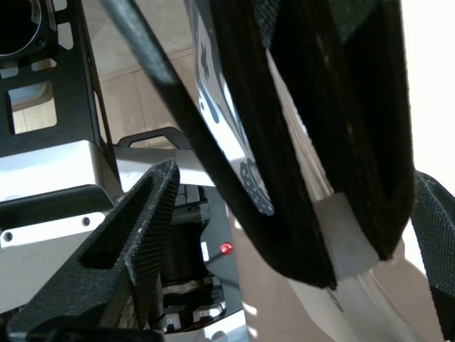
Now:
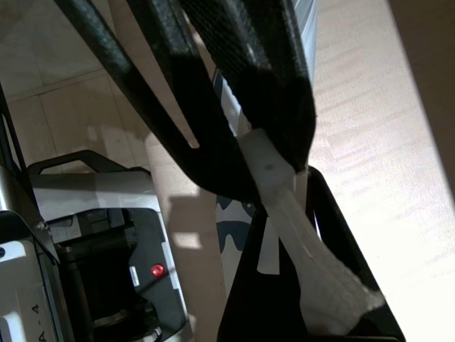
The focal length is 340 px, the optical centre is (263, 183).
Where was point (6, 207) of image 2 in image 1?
[93, 180]
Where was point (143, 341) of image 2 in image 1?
[209, 312]
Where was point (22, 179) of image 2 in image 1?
[107, 155]
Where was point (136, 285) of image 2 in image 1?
[206, 260]
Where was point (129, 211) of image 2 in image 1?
[204, 188]
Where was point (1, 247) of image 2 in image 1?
[87, 217]
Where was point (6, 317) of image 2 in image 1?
hidden
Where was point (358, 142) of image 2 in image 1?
[454, 145]
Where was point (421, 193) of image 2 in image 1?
out of view
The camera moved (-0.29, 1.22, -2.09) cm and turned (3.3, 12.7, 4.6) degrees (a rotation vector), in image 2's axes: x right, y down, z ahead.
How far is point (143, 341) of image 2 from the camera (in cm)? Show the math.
Same point in image 1: (209, 312)
Lens distortion: small
Without the rotation = (209, 312) rotated by (-3.3, -12.7, -4.6) degrees = (138, 351)
Disparity in y = 351 - 341 = 10 px
Pixels from centre = 351 - 183 = 168 px
Depth = (focal length * move down - pixels from centre * move ahead) / disparity = (340 * 1.22 - 168 * (-2.09)) / 10 = (414.8 - (-351.12)) / 10 = 765.92 / 10 = 76.6 cm
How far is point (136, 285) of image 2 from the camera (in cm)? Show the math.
Same point in image 1: (206, 260)
Lens distortion: small
Without the rotation = (206, 260) rotated by (-3.3, -12.7, -4.6) degrees = (131, 294)
Disparity in y = 294 - 285 = 9 px, too small to triangulate
Depth: about 78.9 cm
